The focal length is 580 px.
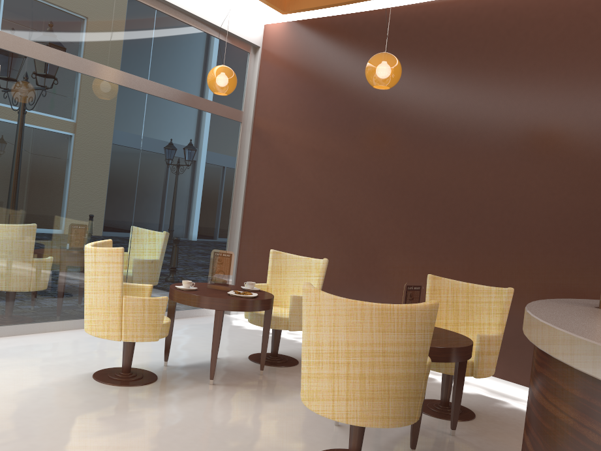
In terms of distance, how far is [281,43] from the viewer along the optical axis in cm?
733

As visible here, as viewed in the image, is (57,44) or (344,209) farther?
(344,209)

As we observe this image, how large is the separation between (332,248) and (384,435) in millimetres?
3123

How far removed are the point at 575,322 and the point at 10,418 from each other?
3098 mm

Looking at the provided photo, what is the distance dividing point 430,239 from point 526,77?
1797 mm

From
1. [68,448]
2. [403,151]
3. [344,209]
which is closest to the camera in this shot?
[68,448]

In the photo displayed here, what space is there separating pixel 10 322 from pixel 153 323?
1.90 metres

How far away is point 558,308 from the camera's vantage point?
8.14 ft

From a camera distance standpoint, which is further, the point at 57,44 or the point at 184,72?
the point at 184,72

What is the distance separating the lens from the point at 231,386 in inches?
177

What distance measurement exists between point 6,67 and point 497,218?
459cm

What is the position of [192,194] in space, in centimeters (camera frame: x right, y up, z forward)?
(-128, 37, 690)

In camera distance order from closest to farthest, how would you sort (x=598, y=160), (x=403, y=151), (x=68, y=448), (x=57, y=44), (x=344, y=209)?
(x=68, y=448) < (x=598, y=160) < (x=57, y=44) < (x=403, y=151) < (x=344, y=209)

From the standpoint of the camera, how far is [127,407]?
3.78m

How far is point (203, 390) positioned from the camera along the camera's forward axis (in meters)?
4.31

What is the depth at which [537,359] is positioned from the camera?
2.22m

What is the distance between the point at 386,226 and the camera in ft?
20.6

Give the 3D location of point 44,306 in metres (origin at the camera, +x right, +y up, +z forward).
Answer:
(-2.42, -0.77, 5.48)

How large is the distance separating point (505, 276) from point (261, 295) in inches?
90.0

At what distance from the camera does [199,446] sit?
10.8 feet

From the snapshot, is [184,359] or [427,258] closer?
[184,359]

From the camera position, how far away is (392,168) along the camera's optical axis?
20.6 ft

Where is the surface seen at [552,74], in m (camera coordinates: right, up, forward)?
(2.25, 1.35, 5.18)
